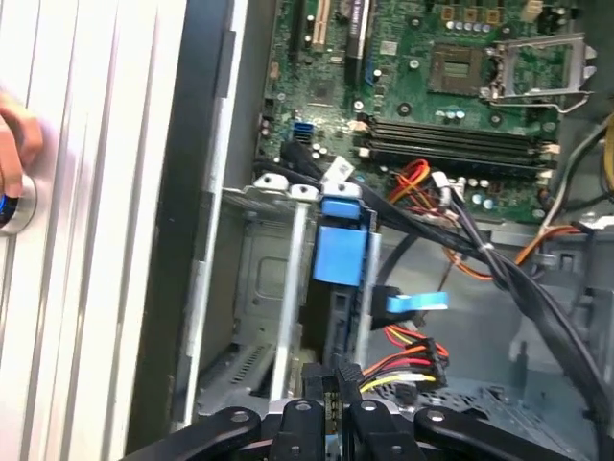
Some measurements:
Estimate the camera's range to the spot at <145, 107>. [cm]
36 centimetres
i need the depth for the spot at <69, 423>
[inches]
14 inches
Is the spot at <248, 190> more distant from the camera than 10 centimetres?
Yep
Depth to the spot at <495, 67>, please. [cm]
32 centimetres
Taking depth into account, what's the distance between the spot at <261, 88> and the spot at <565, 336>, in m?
0.28 metres
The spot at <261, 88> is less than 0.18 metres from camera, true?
Nope
